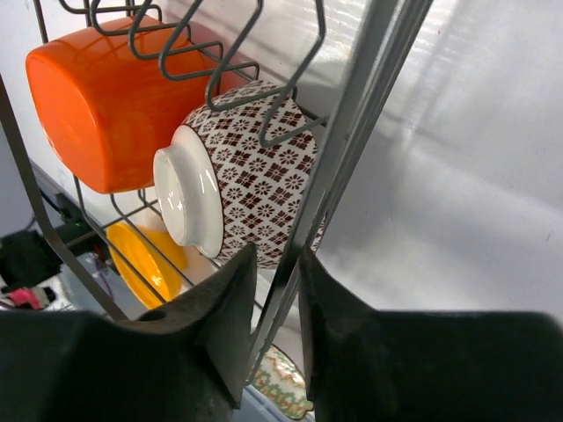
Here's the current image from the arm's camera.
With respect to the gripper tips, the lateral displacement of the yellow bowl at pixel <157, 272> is 15.7 centimetres to the left.
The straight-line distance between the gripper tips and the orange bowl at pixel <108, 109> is 12.3 centimetres.
